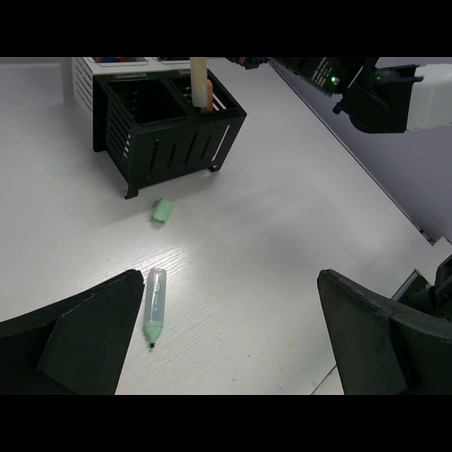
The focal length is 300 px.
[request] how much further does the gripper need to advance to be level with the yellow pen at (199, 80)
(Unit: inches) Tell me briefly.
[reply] Roughly 13.7 inches ahead of the tips.
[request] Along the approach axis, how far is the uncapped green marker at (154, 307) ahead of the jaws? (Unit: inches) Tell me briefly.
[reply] Approximately 3.7 inches.
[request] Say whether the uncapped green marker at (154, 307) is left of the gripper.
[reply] Yes.
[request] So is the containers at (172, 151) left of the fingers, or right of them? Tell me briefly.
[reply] Left, that's it.
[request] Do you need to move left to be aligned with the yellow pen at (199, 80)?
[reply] Yes.
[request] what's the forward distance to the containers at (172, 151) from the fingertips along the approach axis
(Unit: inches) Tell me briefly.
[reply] 11.0 inches ahead.
